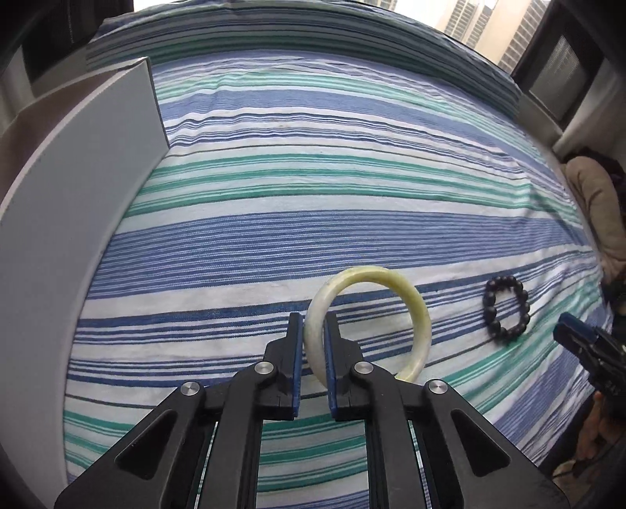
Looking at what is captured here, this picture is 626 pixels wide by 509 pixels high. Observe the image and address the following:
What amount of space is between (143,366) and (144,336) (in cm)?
2.0

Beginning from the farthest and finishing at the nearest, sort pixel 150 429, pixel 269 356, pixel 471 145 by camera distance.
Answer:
1. pixel 471 145
2. pixel 269 356
3. pixel 150 429

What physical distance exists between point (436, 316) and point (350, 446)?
11.0 cm

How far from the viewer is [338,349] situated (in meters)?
0.09

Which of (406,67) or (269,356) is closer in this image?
(269,356)

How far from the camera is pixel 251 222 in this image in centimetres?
16.8

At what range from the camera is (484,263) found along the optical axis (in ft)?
0.62

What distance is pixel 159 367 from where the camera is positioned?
0.12 metres

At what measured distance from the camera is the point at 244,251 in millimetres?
158

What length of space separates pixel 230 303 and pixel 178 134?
0.614ft

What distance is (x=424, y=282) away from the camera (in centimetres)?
17.1

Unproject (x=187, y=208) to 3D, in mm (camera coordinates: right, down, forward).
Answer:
(-94, -39, 165)

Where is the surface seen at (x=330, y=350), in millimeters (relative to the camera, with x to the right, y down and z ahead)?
(7, 35, 89)

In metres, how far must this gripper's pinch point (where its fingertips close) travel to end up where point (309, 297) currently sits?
0.02

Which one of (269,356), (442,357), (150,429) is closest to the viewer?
(150,429)

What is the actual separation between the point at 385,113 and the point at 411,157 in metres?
0.09

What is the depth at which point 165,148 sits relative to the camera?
0.18m

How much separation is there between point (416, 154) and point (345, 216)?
141 millimetres

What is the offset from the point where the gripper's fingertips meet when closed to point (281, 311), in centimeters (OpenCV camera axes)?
(-1.8, -0.3, 1.5)

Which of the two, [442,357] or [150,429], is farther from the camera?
[442,357]

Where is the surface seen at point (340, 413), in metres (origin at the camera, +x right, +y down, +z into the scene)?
(0.009, 0.048, 0.064)

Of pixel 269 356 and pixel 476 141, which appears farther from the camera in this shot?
pixel 476 141

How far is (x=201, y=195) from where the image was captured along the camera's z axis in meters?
0.17

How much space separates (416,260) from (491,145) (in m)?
0.35

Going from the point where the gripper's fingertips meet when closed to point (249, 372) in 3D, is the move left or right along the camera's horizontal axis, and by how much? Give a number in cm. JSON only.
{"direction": "left", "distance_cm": 2.0}

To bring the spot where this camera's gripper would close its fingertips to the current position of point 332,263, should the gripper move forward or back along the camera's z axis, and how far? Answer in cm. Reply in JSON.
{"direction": "forward", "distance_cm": 3.5}

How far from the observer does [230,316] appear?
0.14 m
